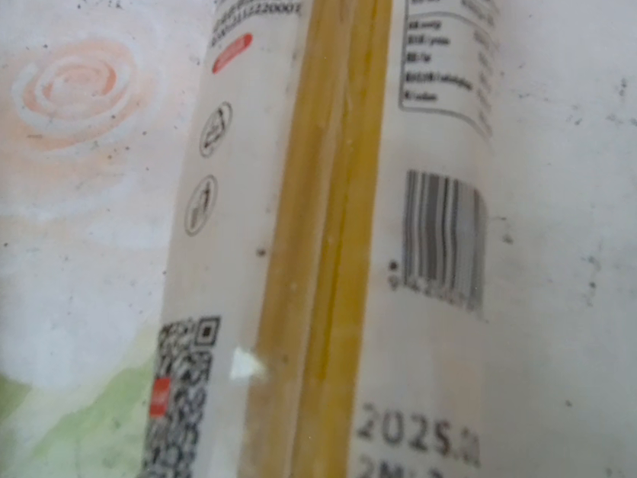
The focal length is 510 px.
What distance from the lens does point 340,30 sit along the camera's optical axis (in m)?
0.108

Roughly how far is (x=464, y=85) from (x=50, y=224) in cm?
10.5

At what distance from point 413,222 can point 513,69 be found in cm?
7.9

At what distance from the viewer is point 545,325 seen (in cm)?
12.0

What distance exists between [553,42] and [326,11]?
0.077 metres

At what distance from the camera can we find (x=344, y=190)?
0.094m

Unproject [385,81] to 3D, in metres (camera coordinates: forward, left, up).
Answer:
(0.103, -0.013, 0.030)

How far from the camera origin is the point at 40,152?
13.7 centimetres

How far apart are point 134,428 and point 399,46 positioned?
95mm

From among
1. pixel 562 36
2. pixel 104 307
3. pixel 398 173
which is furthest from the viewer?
pixel 562 36

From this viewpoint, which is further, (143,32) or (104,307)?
(143,32)

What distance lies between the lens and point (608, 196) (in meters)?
0.131

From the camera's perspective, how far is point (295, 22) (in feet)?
0.358

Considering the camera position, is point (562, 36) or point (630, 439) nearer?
point (630, 439)

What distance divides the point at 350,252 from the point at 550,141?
0.078 metres

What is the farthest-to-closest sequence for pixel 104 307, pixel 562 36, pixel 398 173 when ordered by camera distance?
pixel 562 36 > pixel 104 307 > pixel 398 173

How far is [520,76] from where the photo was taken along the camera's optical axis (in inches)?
5.70

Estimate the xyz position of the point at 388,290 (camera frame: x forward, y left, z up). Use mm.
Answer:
(87, -12, -8)

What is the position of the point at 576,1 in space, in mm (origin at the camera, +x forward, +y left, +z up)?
(154, -77, 67)

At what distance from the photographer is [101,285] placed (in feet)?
0.406

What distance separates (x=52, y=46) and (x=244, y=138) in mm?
93

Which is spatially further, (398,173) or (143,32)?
(143,32)

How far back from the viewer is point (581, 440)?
11.2 cm
